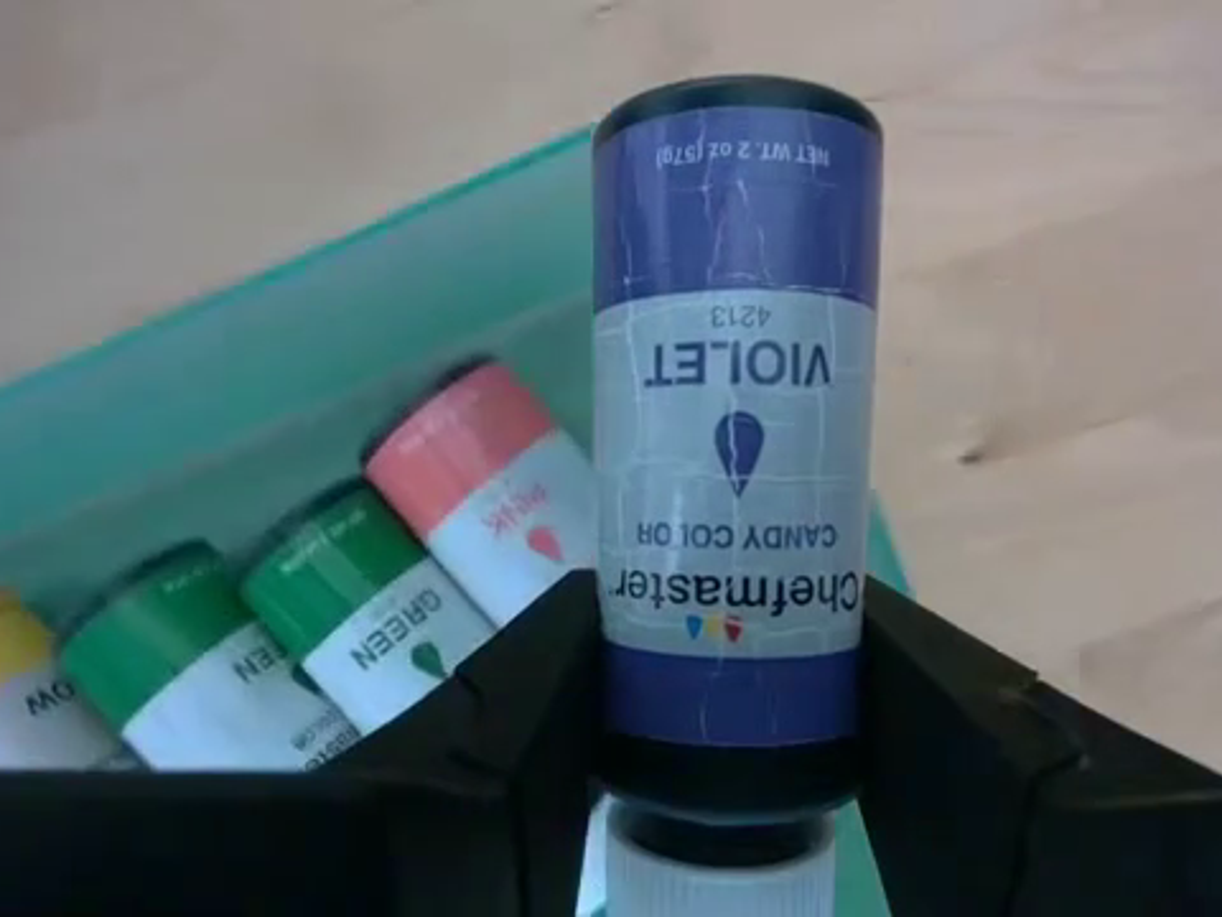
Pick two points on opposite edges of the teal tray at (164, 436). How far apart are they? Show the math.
Physical size ≈ 5.4 cm
Opposite edges: (166, 317), (258, 530)
Apparent size = √((258 − 166)² + (530 − 317)²) = 232 px
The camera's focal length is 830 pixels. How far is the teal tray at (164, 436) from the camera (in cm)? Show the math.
Distance = focal length × physical size ÷ apparent size = 830 × 5.4 ÷ 232 = 19.3 cm
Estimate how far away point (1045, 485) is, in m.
0.193
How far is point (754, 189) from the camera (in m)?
0.081
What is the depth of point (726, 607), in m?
0.083
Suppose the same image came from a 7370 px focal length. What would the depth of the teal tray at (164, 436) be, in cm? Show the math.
Distance = focal length × physical size ÷ apparent size = 7370 × 5.4 ÷ 232 = 171.5 cm
